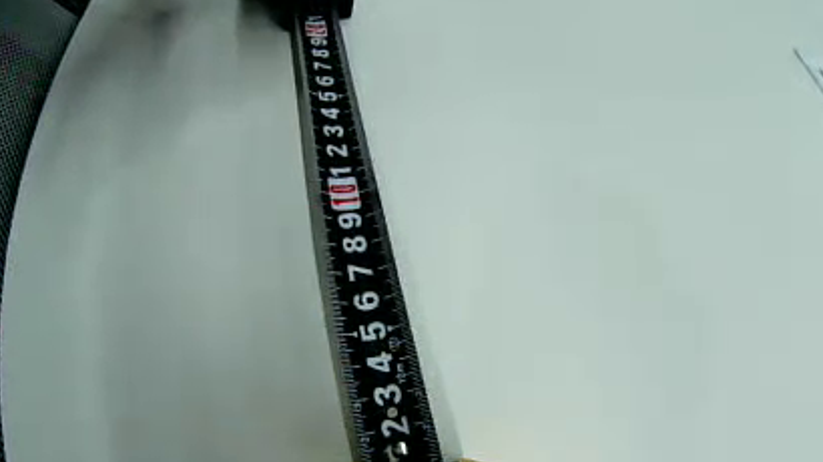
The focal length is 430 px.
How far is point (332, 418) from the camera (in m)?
0.134
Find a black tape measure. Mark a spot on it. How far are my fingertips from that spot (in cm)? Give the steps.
Where the fingertips would meet: at (422, 448), depth ≈ 12.5 cm
Black tape measure: at (372, 340), depth ≈ 12.1 cm
Ahead = object depth − fingertip depth = 12.1 − 12.5 = -0.4 cm
Right of the fingertips ≈ -1.5 cm
Down from the fingertips ≈ -3.7 cm
Distance = √(ahead² + right² + down²) = √((-0.4)² + (-1.5)² + (-3.7)²) = 4.0 cm
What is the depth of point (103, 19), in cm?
21.6
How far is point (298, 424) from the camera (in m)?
0.133
